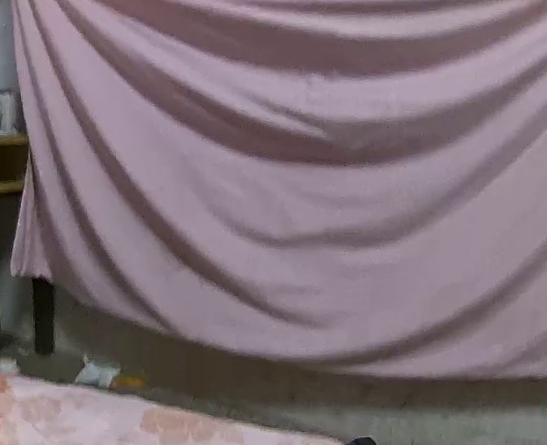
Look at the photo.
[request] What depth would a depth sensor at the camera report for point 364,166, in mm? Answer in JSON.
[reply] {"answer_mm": 957}
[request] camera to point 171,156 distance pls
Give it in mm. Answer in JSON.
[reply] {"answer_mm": 1037}
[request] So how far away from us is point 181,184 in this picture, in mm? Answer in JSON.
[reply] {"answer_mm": 1030}
